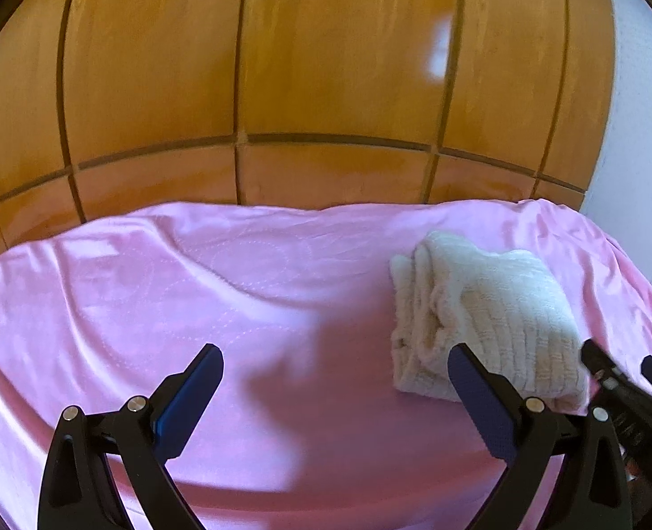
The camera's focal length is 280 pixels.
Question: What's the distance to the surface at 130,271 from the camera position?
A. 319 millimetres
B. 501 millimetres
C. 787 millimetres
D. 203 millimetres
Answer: A

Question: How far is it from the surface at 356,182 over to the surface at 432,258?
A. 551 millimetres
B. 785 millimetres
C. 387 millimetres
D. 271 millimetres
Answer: D

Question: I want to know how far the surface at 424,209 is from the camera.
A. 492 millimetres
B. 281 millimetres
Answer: A

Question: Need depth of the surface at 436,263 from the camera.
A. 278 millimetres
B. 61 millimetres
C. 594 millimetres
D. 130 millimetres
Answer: A

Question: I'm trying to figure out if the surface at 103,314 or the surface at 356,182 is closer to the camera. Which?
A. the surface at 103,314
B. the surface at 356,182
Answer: A

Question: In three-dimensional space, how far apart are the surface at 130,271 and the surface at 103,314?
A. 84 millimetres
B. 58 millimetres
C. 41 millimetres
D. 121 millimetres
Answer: A

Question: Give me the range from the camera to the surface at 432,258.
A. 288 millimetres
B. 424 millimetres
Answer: A

